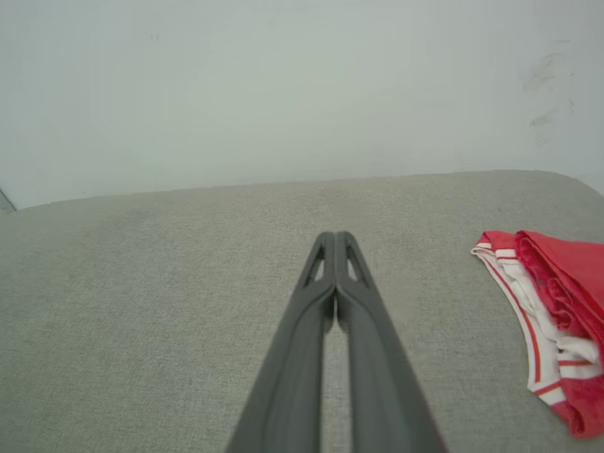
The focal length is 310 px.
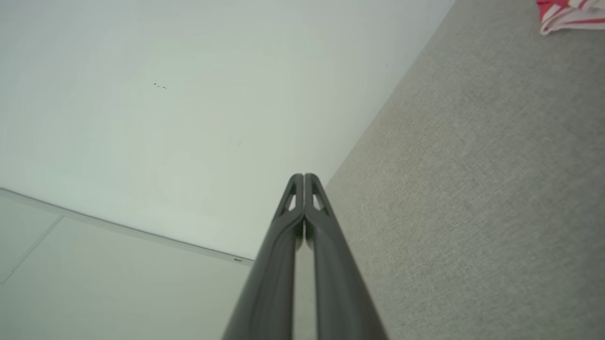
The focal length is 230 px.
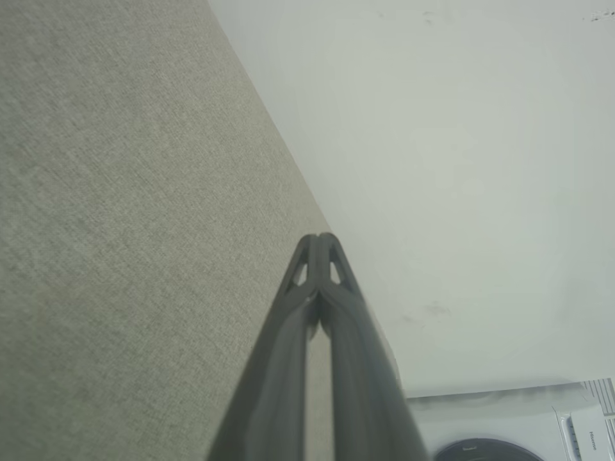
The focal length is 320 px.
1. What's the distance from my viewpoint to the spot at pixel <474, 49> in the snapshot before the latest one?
About 9.5 inches.
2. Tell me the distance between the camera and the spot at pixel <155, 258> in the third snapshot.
About 7.7 inches.
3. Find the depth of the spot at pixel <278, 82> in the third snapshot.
About 22.9 inches.
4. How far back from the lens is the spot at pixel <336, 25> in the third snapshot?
About 20.1 inches.
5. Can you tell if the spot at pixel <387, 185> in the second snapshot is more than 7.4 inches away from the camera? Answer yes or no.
Yes.
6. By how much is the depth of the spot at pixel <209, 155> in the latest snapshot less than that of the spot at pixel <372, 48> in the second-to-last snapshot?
11.0 inches.
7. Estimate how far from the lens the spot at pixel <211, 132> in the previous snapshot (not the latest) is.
About 28.2 inches.
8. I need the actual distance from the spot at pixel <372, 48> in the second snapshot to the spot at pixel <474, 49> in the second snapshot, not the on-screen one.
About 13.4 inches.
